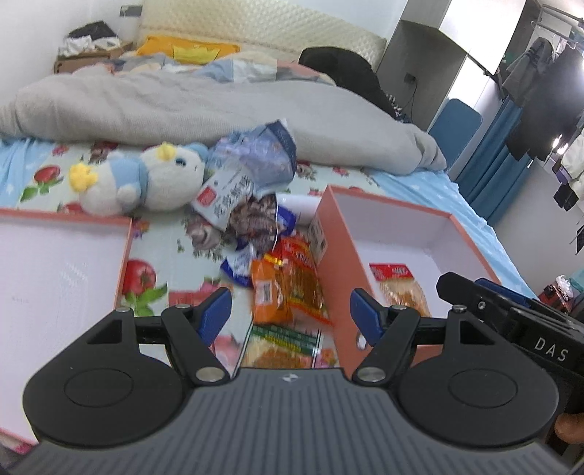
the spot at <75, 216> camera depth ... 33.5 cm
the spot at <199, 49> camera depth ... 128.3 cm
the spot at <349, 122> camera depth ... 83.9 cm
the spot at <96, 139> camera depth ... 50.5 cm
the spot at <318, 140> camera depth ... 71.8 cm
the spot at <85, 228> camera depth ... 34.9 cm
